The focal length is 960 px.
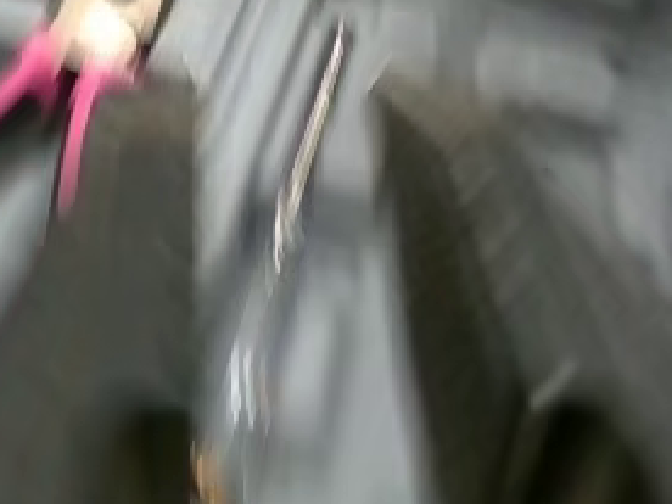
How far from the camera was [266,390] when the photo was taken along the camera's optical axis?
212 millimetres

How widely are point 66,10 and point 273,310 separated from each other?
3.60 inches

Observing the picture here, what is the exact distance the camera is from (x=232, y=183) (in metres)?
0.211

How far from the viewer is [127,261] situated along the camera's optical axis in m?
0.065

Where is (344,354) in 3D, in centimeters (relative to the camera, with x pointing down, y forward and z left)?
(2.2, 21.8, -0.1)

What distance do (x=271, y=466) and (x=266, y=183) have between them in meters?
0.061

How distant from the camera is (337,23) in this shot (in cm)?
25.2

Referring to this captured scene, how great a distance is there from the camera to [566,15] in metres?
0.272

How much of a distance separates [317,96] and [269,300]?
0.184 feet

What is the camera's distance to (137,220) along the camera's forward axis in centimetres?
6.7

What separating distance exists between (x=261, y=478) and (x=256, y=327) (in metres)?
0.031

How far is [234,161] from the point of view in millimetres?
214

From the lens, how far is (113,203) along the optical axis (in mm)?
69

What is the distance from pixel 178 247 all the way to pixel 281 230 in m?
0.150

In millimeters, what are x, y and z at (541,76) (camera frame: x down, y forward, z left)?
(-47, 259, -55)

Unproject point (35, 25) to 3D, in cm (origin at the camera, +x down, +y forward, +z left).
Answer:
(-5.6, 22.9, 7.5)

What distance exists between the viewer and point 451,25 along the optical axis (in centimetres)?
26.5
